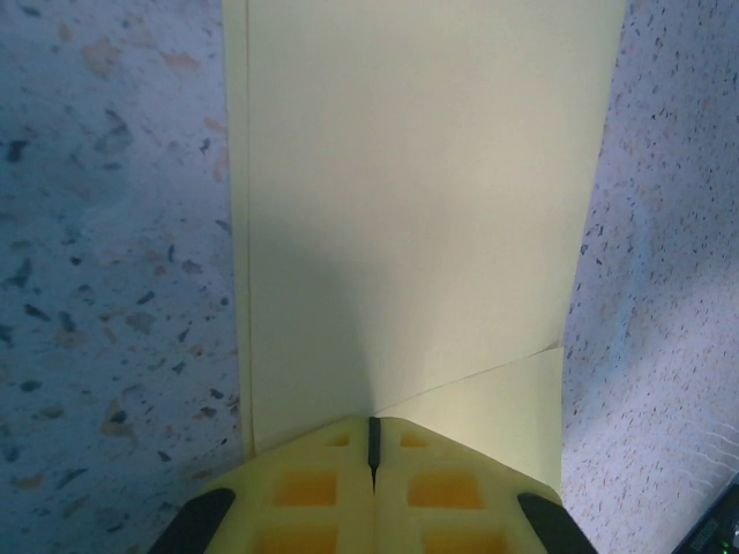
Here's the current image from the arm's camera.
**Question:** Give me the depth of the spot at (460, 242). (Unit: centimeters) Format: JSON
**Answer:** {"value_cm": 9.8}

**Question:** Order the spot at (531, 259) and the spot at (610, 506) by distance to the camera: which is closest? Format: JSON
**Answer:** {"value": "spot at (531, 259)"}

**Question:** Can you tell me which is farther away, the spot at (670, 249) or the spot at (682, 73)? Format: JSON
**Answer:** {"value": "spot at (670, 249)"}

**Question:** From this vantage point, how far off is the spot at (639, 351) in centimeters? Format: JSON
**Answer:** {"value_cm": 18.1}

